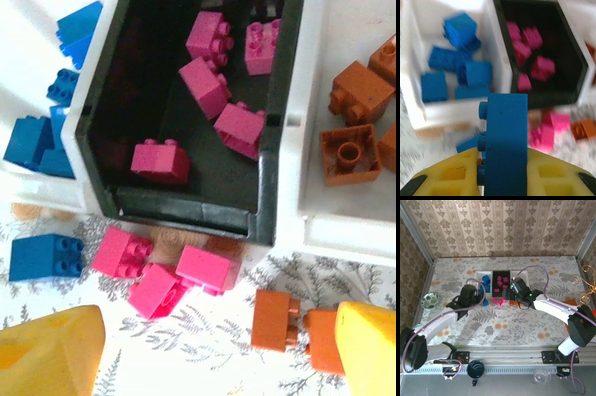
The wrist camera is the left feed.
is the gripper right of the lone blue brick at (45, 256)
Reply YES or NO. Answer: YES
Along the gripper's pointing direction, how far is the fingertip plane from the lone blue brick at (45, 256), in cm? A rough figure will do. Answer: 12 cm
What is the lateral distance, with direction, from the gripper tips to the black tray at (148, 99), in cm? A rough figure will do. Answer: left by 5 cm
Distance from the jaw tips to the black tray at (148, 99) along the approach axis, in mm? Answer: 183 mm
